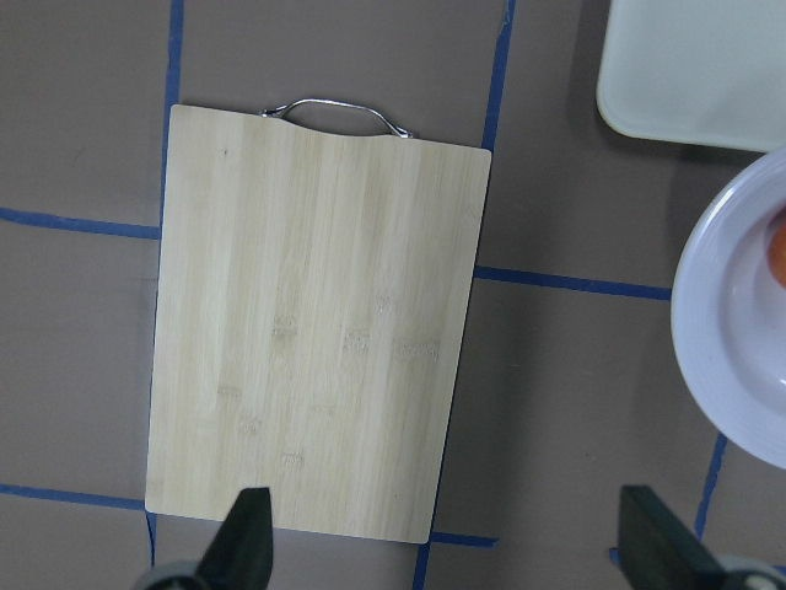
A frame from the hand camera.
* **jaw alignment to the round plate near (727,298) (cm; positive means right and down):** 24.2, -2.5
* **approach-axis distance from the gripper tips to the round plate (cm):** 28.7
